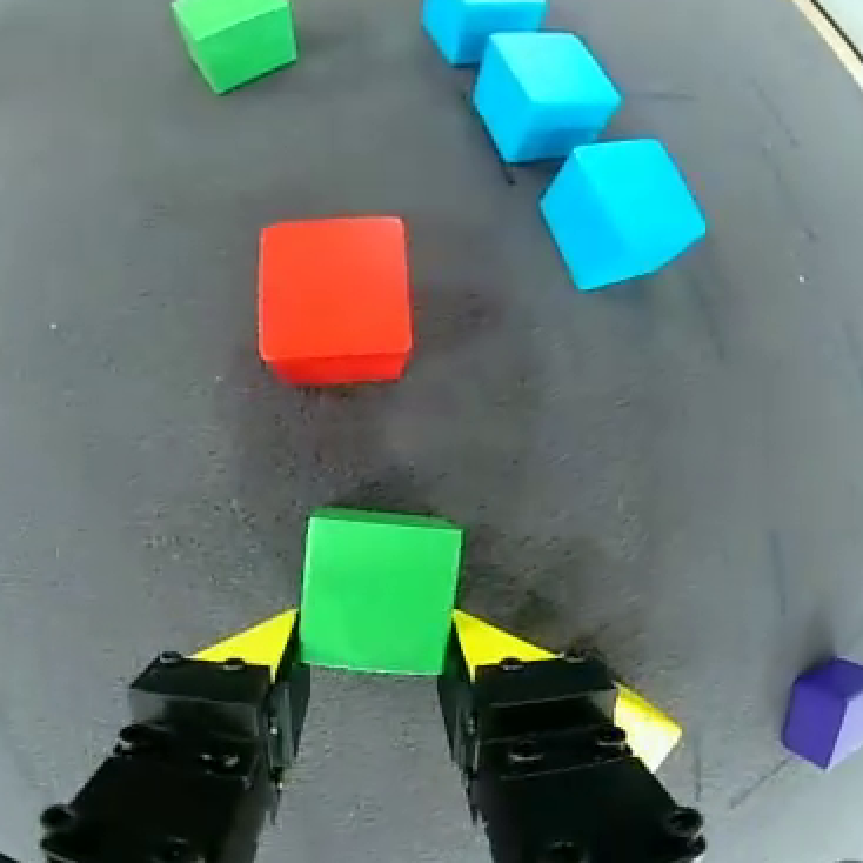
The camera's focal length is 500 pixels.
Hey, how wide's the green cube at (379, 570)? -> A gripper closing on the green cube at (379, 570) needs an opening of about 27 mm.
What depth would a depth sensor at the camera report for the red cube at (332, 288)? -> From the viewpoint of this photo, the red cube at (332, 288) is 91 mm away.
